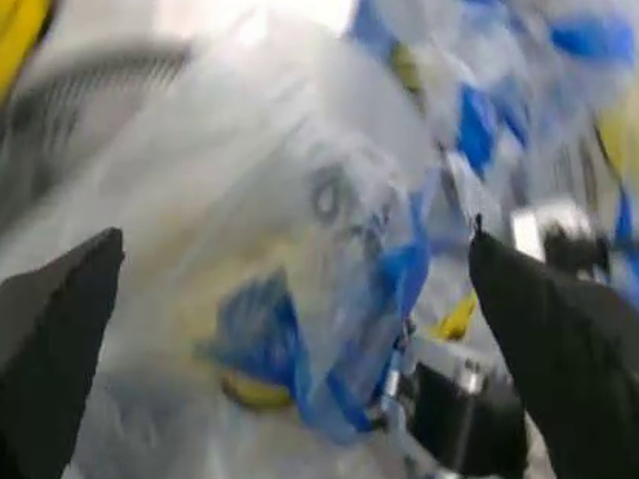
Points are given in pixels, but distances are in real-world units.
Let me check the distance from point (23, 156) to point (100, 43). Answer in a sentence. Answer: The estimated distance from point (100, 43) to point (23, 156) is 9.4 centimetres.
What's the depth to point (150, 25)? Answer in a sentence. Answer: The estimated depth of point (150, 25) from the camera is 41.7 centimetres.
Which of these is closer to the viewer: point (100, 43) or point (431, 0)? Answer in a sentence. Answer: Between point (100, 43) and point (431, 0), the one more in the foreground is point (100, 43).
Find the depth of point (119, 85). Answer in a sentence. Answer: Point (119, 85) is at a depth of 42.8 centimetres.
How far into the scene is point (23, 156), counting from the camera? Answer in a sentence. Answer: By my estimate, point (23, 156) is 38.1 centimetres from the camera.
